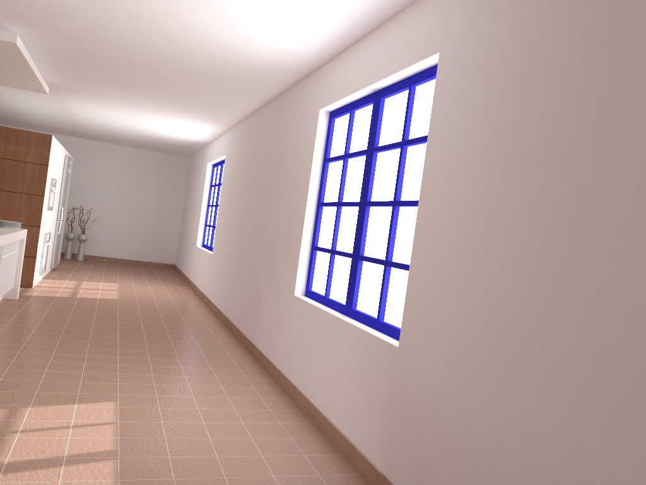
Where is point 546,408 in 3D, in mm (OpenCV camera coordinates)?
(709, 527, 1779)

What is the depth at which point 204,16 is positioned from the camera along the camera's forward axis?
3.64 metres

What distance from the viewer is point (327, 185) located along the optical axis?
4341mm

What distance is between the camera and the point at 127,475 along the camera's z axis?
2.52m

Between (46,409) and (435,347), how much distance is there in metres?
2.25

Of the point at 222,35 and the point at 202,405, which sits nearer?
the point at 202,405

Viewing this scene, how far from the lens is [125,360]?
14.5 feet

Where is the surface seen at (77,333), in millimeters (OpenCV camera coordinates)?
(-2236, 832, 5103)

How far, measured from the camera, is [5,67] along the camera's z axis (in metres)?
5.30

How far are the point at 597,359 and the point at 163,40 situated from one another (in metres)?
3.81

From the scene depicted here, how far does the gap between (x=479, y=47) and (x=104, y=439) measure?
8.58ft

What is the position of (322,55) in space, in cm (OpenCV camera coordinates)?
(0, -137, 411)

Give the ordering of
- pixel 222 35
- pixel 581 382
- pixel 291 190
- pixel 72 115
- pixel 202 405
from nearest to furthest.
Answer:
pixel 581 382, pixel 202 405, pixel 222 35, pixel 291 190, pixel 72 115

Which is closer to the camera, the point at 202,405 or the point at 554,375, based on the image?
the point at 554,375

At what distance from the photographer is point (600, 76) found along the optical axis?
174 centimetres

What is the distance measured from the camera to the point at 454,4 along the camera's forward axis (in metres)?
2.61

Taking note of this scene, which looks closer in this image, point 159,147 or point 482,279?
point 482,279

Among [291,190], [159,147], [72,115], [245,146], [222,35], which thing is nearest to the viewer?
[222,35]

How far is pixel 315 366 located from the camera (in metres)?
3.70

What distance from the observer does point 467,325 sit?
7.27 ft

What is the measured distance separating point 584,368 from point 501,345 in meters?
0.38

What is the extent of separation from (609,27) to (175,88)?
484 centimetres

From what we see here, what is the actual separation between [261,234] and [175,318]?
179cm
